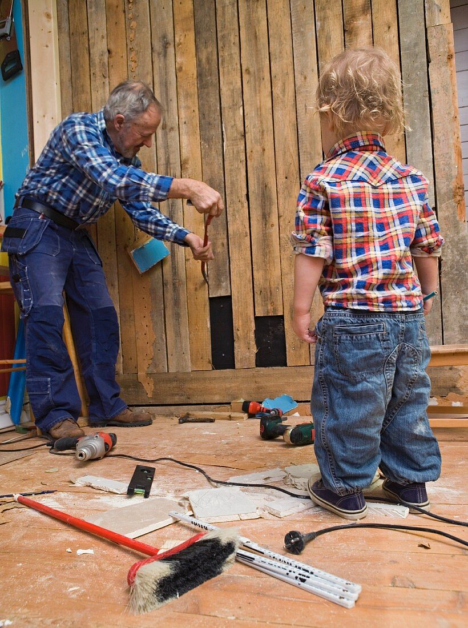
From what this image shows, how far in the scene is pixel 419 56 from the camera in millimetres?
2682

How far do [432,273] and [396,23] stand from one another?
1.98 metres

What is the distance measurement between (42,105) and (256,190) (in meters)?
1.65

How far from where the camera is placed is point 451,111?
8.66ft

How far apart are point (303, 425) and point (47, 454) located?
1150 millimetres

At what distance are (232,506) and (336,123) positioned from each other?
1110 mm

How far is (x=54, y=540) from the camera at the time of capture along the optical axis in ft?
4.01

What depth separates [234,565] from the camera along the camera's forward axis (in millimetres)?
1021

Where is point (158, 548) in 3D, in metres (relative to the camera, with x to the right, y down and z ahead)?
(-0.18, 0.55, 1.13)

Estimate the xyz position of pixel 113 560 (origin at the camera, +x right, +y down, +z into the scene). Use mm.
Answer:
(-271, 555, 1091)

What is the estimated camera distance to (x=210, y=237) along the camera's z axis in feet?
10.0

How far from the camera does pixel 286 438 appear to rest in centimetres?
210

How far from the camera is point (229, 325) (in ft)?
9.92

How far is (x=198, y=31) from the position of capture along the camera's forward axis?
121 inches

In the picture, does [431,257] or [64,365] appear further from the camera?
[64,365]

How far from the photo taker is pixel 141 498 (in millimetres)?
1519

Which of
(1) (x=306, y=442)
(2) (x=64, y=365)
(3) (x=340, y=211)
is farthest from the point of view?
(2) (x=64, y=365)

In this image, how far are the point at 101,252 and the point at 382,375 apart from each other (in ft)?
8.09

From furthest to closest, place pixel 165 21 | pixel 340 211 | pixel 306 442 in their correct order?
pixel 165 21 > pixel 306 442 > pixel 340 211

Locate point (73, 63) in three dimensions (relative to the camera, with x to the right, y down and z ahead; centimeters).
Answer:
(-111, -173, 335)

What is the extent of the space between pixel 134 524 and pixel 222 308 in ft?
6.18

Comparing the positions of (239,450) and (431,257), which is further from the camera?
(239,450)

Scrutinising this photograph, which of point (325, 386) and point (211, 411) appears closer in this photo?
point (325, 386)
